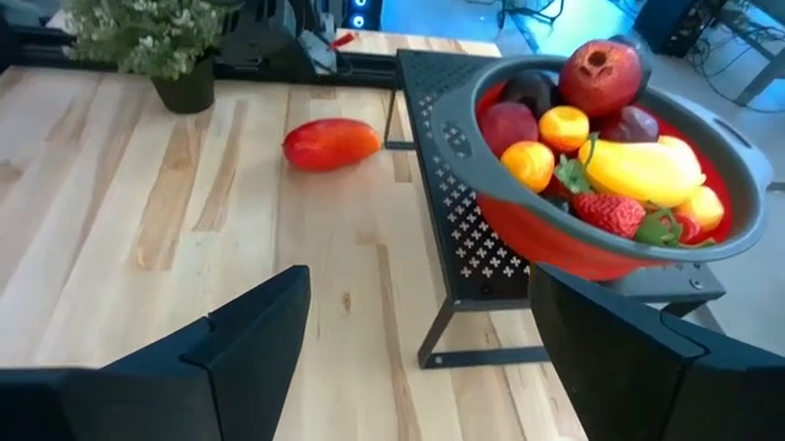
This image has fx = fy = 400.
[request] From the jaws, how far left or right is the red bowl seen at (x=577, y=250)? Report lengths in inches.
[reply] Should be 3.8 inches right.
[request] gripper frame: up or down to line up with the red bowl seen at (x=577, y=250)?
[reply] You'd move down.
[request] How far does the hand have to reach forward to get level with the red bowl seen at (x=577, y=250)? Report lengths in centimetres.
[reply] About 11.2 centimetres.
